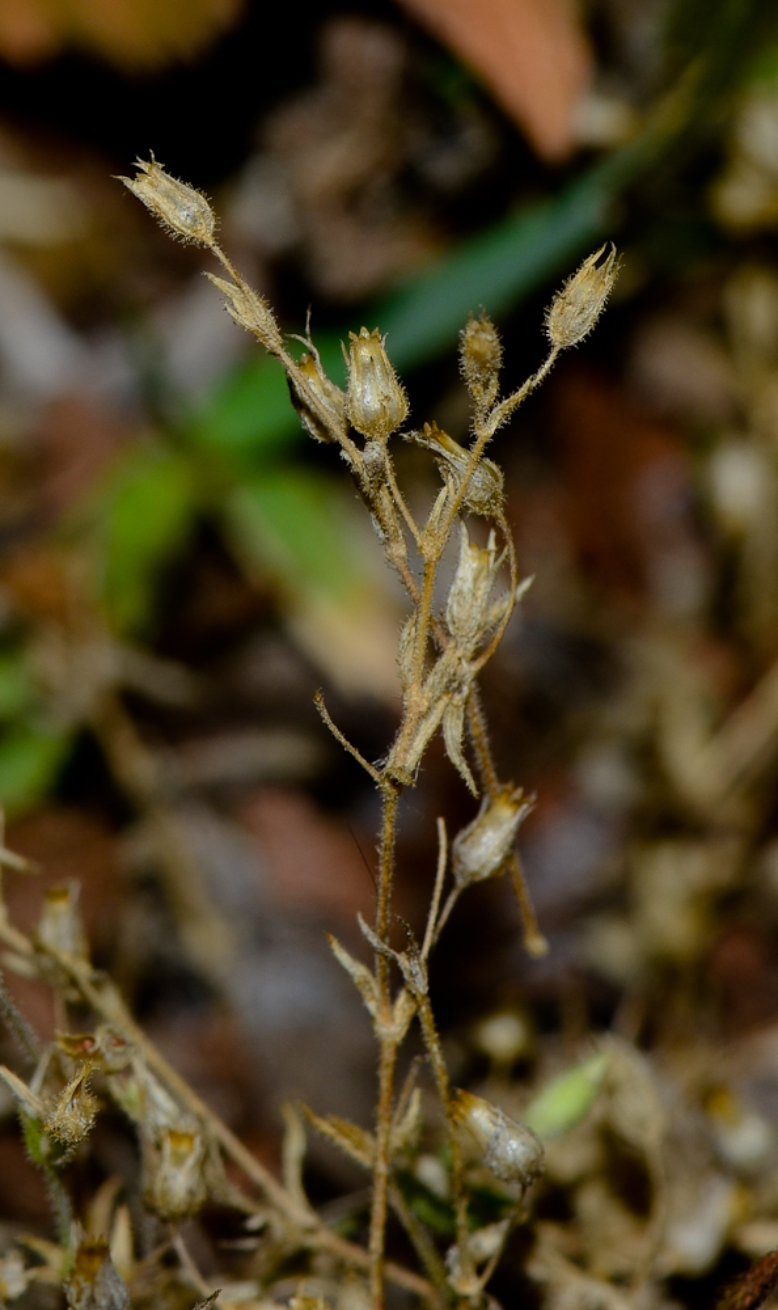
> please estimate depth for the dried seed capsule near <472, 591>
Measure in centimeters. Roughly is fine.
10 centimeters
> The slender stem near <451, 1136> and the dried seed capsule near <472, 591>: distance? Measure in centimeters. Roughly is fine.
3 centimeters
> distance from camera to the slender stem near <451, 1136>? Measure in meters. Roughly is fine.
0.11 meters
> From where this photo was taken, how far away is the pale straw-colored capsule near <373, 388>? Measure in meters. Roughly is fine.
0.10 meters
